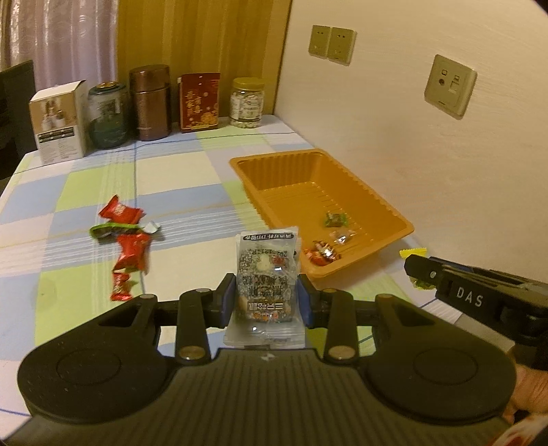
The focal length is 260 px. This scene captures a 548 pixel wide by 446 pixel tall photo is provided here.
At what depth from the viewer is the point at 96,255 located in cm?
32.7

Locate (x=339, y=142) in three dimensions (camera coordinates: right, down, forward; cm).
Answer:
(17.7, -18.3, 59.2)

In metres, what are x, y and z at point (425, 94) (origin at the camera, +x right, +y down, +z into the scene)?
(0.277, -0.215, 0.347)

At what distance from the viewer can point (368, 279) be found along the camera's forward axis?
35.8cm

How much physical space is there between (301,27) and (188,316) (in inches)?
30.99

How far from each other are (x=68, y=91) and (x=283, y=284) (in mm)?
624

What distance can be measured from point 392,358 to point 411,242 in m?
0.45

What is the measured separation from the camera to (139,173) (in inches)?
19.71

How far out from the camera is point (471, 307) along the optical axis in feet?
0.32

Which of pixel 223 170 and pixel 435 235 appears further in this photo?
pixel 223 170

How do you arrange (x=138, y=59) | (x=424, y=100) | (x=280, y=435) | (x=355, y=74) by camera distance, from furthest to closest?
(x=138, y=59) > (x=355, y=74) > (x=424, y=100) > (x=280, y=435)

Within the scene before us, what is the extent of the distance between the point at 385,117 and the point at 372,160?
0.323ft

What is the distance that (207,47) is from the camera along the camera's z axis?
0.60 meters

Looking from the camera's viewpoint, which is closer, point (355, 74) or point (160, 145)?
point (355, 74)

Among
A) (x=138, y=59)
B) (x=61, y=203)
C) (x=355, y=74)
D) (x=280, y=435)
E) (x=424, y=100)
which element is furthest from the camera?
(x=138, y=59)

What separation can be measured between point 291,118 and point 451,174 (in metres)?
0.53

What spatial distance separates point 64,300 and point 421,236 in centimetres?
60.4

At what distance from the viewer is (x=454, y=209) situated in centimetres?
35.1

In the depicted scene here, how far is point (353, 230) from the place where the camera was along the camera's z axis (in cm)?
43.9

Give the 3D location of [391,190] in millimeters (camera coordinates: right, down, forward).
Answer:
(255, -55, 477)

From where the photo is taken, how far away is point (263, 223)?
1.399 ft

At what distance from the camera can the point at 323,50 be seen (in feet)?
1.79
